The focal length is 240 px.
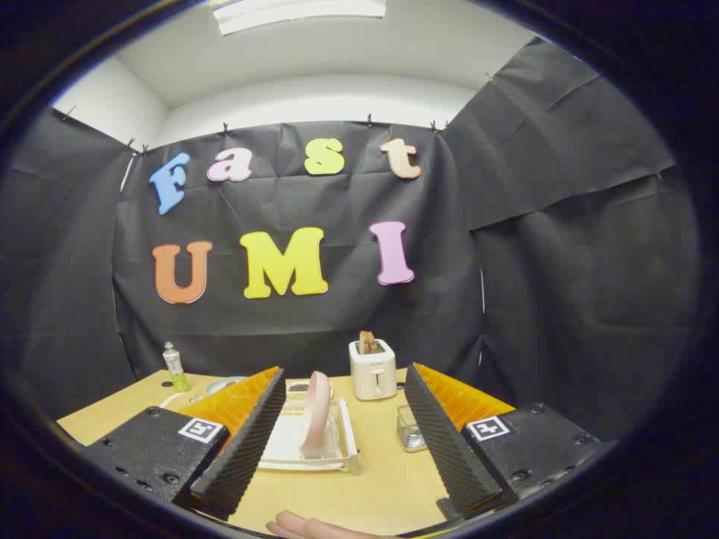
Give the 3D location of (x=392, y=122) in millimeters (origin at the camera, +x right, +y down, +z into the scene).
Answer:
(200, -951, 1106)

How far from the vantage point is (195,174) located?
2.848 feet

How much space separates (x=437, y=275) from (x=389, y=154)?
715 mm

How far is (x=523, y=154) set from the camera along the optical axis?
645 mm

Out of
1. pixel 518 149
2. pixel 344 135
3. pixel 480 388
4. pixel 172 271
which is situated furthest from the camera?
pixel 344 135

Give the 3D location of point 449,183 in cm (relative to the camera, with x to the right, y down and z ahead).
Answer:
(45.8, -49.9, 109.6)

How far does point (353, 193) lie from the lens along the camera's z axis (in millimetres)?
1022

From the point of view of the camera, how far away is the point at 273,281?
0.919 m

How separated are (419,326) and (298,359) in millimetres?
536

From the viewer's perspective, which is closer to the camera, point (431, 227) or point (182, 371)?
point (182, 371)

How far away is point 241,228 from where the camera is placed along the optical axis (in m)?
0.908

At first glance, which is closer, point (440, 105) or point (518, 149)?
point (518, 149)

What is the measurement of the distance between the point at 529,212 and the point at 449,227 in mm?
420

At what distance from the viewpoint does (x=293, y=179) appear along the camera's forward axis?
0.973 metres

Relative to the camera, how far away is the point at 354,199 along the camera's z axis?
1.020m

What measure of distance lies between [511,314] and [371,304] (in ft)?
1.951

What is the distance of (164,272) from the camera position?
803 mm

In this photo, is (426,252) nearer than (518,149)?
No

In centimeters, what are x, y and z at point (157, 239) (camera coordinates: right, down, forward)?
(-91.7, -16.9, 80.4)

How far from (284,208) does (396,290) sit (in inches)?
24.25

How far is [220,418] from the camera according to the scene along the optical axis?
70mm

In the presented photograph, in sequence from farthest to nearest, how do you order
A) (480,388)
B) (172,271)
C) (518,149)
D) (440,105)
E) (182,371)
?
(440,105)
(480,388)
(172,271)
(518,149)
(182,371)

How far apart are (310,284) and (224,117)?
1.224 meters
